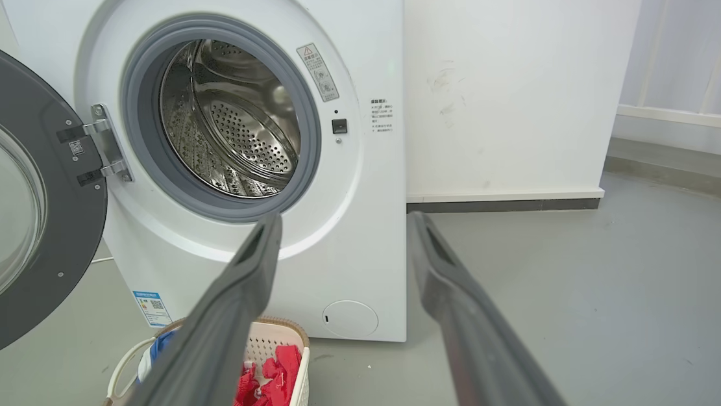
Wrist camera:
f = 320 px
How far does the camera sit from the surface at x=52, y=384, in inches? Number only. 25.0
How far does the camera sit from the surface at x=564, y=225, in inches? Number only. 41.5
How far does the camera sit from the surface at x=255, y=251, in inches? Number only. 3.5
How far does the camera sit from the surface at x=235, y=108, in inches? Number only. 34.0
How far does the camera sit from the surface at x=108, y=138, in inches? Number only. 20.4
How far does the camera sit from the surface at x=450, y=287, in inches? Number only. 3.2
